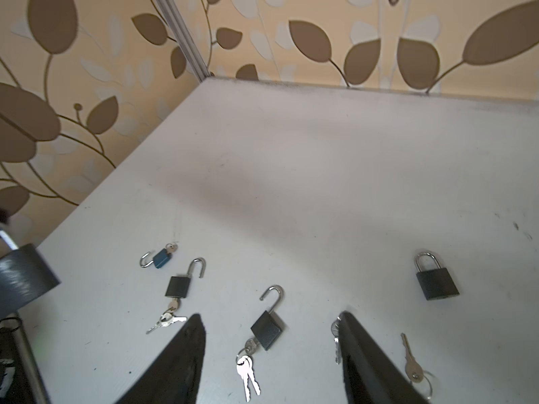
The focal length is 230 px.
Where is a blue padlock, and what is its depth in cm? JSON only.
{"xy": [161, 257], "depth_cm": 38.9}
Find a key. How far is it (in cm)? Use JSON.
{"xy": [413, 369], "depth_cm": 22.9}
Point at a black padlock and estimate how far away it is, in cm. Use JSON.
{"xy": [267, 330], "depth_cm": 27.8}
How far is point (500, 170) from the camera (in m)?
0.312
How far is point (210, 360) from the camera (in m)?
0.288
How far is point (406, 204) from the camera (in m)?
0.325
